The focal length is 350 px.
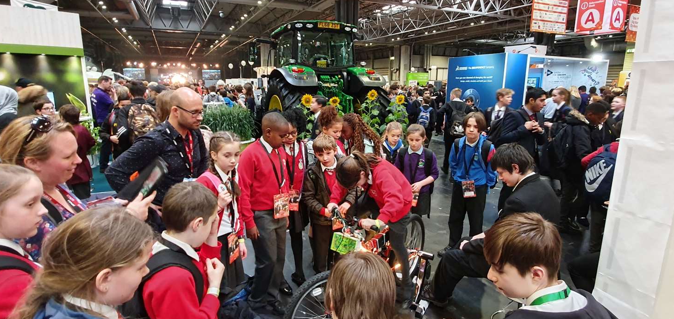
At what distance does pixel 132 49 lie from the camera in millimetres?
33637

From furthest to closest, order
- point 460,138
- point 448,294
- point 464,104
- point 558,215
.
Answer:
point 464,104 → point 460,138 → point 448,294 → point 558,215

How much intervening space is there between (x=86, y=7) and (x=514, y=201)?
70.8 ft

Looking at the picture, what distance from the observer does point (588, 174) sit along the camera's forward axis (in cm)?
326

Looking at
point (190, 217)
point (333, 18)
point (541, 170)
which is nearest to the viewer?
point (190, 217)

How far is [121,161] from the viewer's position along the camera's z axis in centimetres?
205

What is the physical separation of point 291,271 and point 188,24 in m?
20.6

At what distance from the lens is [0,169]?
3.90 ft

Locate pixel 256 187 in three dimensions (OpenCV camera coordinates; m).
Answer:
(-0.61, 0.21, 2.59)

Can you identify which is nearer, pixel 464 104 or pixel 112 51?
pixel 464 104

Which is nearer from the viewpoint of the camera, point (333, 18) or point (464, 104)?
point (464, 104)

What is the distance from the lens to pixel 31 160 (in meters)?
1.53

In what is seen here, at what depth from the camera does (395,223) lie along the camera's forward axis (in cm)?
264

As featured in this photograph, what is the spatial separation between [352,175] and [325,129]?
110 centimetres

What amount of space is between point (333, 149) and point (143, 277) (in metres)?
1.62

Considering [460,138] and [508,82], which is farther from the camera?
[508,82]

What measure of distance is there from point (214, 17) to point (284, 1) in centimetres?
918

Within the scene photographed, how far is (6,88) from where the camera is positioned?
11.1ft

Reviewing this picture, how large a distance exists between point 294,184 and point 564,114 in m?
4.64

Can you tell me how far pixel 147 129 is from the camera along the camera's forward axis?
3505mm

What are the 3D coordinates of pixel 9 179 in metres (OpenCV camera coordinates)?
(-1.14, 0.07, 1.18)

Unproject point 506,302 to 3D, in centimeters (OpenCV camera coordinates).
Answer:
(143, 121, 301)

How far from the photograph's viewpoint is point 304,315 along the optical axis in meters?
2.29
